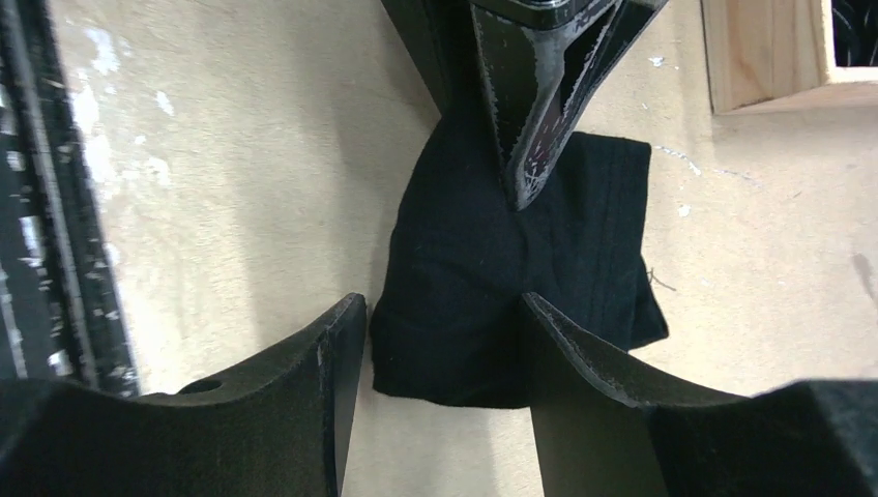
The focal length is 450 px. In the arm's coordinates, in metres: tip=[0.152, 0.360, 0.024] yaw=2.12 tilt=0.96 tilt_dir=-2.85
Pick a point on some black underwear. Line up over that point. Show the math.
Black underwear: pixel (456, 259)
Where the gripper would land: (442, 301)
Error right in the image ≈ 0.003 m
Error up in the image ≈ 0.015 m
Image right, in the arm's axes = (cos(yaw), sin(yaw)) = (cos(2.12), sin(2.12)) = (-0.522, 0.853)
Image up, in the arm's axes = (-sin(yaw), cos(yaw)) = (-0.853, -0.522)
Move = error right · image right + error up · image up = 0.003 · (-0.522, 0.853) + 0.015 · (-0.853, -0.522) = (-0.014, -0.005) m
New position = tip + move = (0.152, 0.360) + (-0.014, -0.005) = (0.138, 0.355) m
Length of the move = √((-0.014)² + (-0.005)²) = 0.015 m
Lined up before the move (within 0.02 m)? 0.015 < 0.02, so yes
